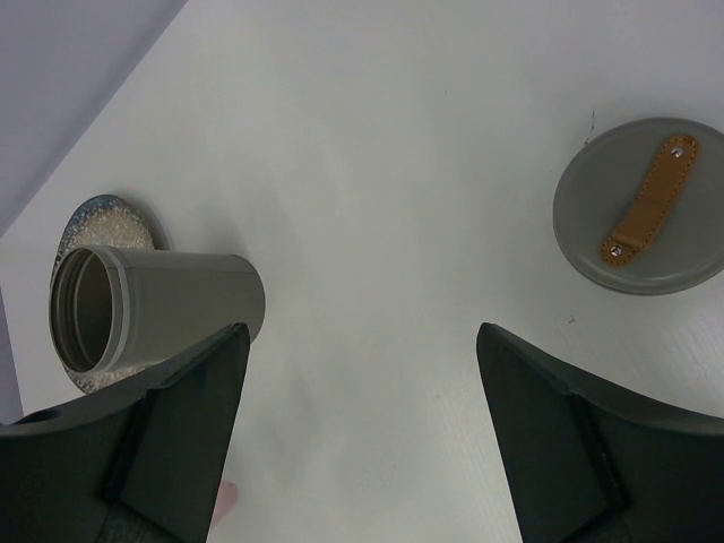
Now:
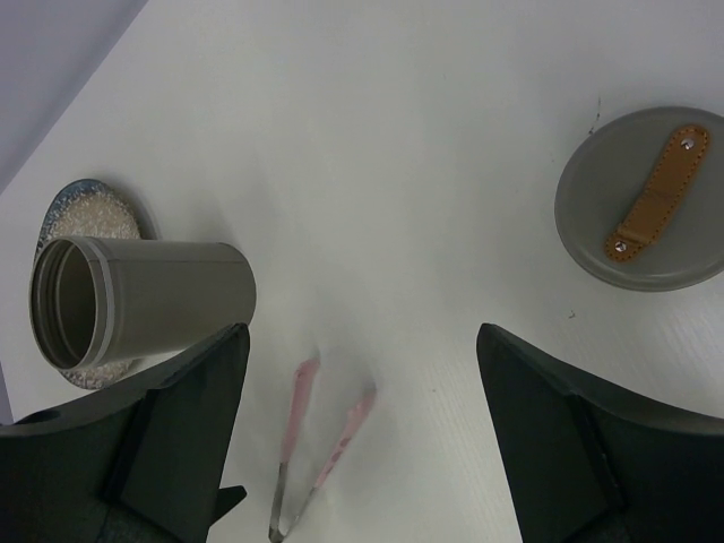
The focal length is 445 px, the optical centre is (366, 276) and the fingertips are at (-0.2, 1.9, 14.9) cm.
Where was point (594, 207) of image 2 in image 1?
[590, 214]
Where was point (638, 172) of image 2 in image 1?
[631, 180]
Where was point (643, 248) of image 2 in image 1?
[637, 252]
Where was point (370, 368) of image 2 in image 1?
[374, 375]
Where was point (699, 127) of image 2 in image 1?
[688, 136]
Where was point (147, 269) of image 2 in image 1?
[161, 277]
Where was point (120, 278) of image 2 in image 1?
[136, 285]
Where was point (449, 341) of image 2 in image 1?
[453, 348]
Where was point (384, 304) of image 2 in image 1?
[388, 313]
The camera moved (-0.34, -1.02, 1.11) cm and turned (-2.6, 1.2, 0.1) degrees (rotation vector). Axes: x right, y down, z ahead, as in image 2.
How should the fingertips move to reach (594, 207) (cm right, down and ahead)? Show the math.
Same point in image 1: (590, 214)
Lens distortion: small
With the camera's turn undone = (590, 214) rotated by (2.6, -1.2, -0.1) degrees = (580, 194)
Disparity in x = 580 - 594 = -14 px
Pixels from centre = 580 - 366 = 214 px
Depth = (focal length * move right - pixels from centre * move ahead) / disparity = (445 * (-0.34) - 214 * 1.11) / (-14) = (-151.3 - 237.54) / (-14) = -388.84 / (-14) = 27.8 cm
Right of the camera ≈ 14.4 cm
Down from the camera ≈ -4.3 cm
From the fingertips = (right, down, depth) - fingertips = (14.4, -4.3, 27.8) - (-0.2, 1.9, 14.9) = (14.6, -6.2, 12.9) cm
If I closed now, would that point be between the fingertips? no
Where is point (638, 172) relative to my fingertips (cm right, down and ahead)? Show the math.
Same point in image 1: (631, 180)
Lens distortion: small
With the camera's turn undone = (631, 180) rotated by (2.6, -1.2, -0.1) degrees = (621, 159)
Disparity in x = 621 - 638 = -17 px
Pixels from centre = 621 - 366 = 255 px
Depth = (focal length * move right - pixels from centre * move ahead) / disparity = (445 * (-0.34) - 255 * 1.11) / (-17) = (-151.3 - 283.05) / (-17) = -434.35 / (-17) = 25.6 cm
Right of the camera ≈ 15.9 cm
Down from the camera ≈ -6.0 cm
From the fingertips = (right, down, depth) - fingertips = (15.9, -6.0, 25.6) - (-0.2, 1.9, 14.9) = (16.1, -7.9, 10.7) cm
If I closed now, would that point be between the fingertips? no
